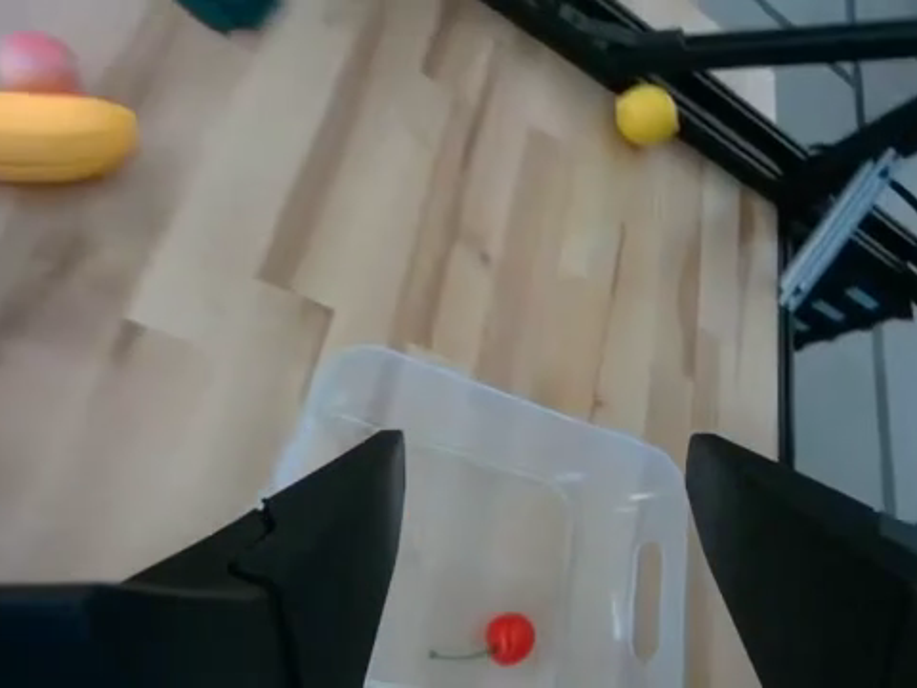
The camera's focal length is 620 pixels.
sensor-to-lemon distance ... 48.1 cm.
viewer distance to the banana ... 24.6 cm.
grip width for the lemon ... 5.0 cm.
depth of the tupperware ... 34.2 cm.
